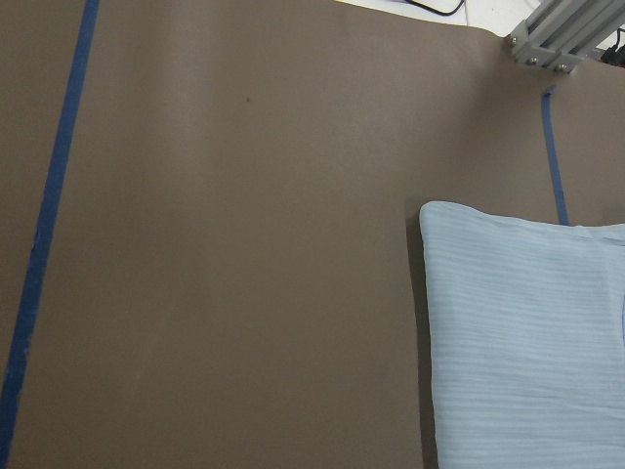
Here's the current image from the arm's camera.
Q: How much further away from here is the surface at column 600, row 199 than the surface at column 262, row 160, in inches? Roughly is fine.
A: 3 inches.
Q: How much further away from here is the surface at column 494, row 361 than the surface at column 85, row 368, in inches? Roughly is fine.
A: 3 inches.
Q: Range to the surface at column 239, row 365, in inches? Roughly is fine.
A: 11 inches.
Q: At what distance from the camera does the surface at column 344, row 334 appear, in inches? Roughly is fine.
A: 12 inches.
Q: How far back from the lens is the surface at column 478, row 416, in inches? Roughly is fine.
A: 12 inches.
